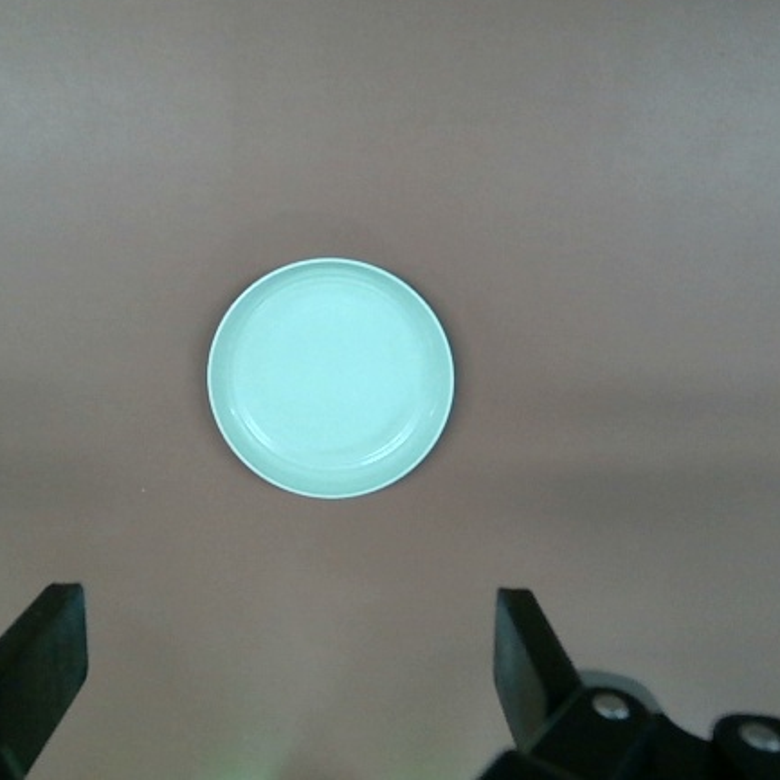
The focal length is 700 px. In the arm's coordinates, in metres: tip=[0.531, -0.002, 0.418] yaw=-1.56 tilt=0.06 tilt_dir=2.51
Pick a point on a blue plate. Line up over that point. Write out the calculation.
Blue plate: at (328, 370)
Going straight down, the gripper lands at: (343, 340)
Gap right in the image ≈ -0.012 m
Gap up in the image ≈ -0.025 m
Image right, in the arm's axes = (cos(yaw), sin(yaw)) = (cos(-1.56), sin(-1.56)) = (0.011, -1.000)
Image up, in the arm's axes = (-sin(yaw), cos(yaw)) = (1.000, 0.011)
Move = gap right × image right + gap up × image up = -0.012 × (0.011, -1.000) + (-0.025) × (1.000, 0.011) = (-0.025, 0.012) m
Goal = tip + move = (0.531, -0.002) + (-0.025, 0.012) = (0.506, 0.010) m
Length of the move = √((-0.025)² + 0.012²) = 0.028 m
Already lined up (within 0.02 m)? 0.028 ≥ 0.02, so no
